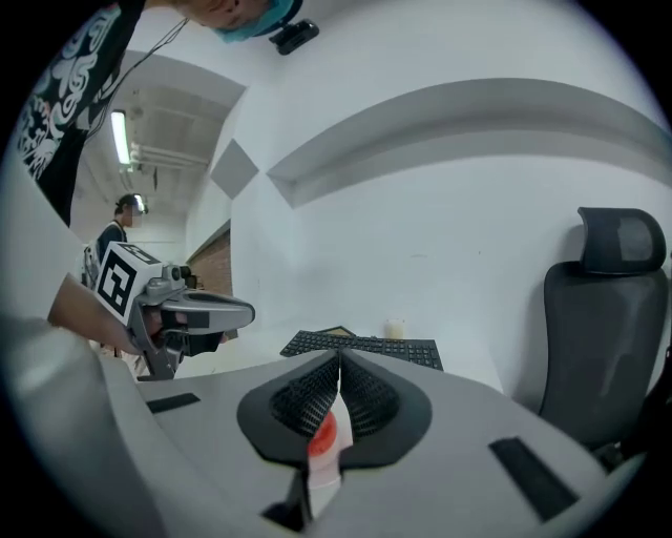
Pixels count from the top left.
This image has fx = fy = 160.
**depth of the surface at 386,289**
0.523 m

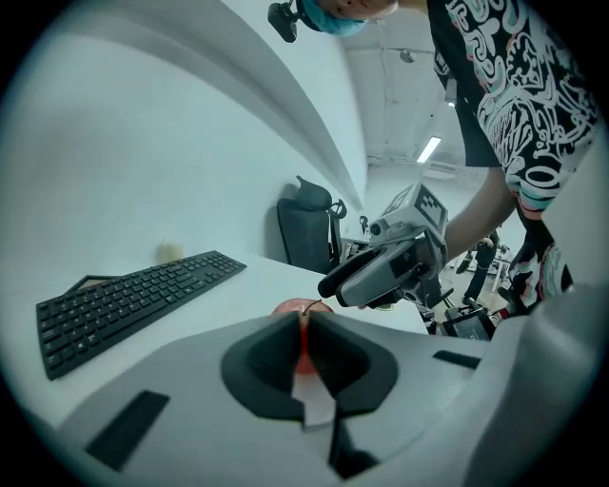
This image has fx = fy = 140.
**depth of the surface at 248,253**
0.548 m

